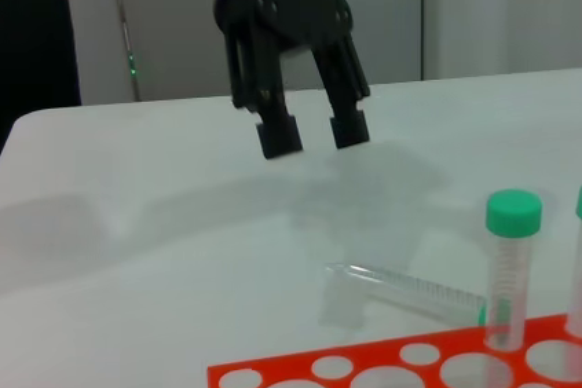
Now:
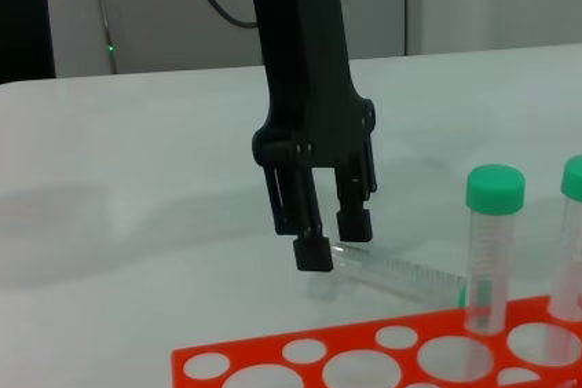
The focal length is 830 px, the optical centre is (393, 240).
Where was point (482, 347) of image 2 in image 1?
[502, 363]
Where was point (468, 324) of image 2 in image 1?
[488, 341]
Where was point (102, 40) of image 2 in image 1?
[124, 63]
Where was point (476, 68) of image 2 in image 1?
[493, 90]
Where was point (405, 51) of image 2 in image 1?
[421, 71]
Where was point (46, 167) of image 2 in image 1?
[79, 190]
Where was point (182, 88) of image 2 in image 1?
[208, 113]
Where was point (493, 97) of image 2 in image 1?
[509, 119]
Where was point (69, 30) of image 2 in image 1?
[93, 54]
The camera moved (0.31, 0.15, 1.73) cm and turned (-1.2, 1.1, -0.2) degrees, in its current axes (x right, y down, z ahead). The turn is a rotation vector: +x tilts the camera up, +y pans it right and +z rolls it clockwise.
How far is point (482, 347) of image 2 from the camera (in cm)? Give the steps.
Match in image 1: (502, 363)
Lens distortion: small
Corrected for the turn = (502, 363) rotated by (1.2, -1.1, 0.2) degrees = (485, 345)
Shift in x = 485 - 482 = 3 px, too small to triangulate
Estimated depth ≈ 33.5 cm
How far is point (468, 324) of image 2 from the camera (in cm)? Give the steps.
Match in image 1: (488, 341)
Lens distortion: small
Corrected for the turn = (488, 341) rotated by (1.2, -1.1, 0.2) degrees = (471, 324)
Shift in x = 471 - 468 = 3 px, too small to triangulate
Estimated depth ≈ 34.1 cm
